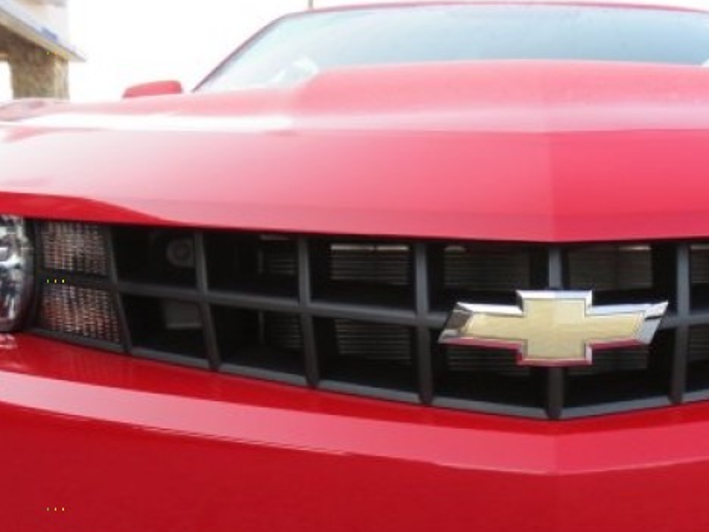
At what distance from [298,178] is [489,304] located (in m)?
0.26

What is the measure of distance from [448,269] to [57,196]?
47cm

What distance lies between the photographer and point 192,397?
1.13 m

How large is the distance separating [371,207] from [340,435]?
10.0 inches

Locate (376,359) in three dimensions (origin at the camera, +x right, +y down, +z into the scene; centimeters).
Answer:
(3, 11, 118)

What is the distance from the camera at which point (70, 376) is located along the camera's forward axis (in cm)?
118

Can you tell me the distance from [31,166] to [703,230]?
0.81m

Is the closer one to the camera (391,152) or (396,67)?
(391,152)

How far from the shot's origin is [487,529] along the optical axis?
101 cm

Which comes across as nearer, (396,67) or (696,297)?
(696,297)

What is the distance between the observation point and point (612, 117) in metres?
1.19

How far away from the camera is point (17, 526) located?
3.86 ft

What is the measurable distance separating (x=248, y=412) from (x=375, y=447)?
0.15 m

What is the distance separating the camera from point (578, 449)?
100cm

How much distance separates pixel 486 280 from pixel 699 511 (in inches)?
14.0

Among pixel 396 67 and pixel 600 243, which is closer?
pixel 600 243

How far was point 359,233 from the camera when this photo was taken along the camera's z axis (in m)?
1.07

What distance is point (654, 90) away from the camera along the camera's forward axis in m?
1.37

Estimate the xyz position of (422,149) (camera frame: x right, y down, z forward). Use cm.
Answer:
(8, -13, 111)

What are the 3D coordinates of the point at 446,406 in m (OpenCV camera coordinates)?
(0.10, 0.16, 1.07)

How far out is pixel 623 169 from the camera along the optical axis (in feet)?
3.49
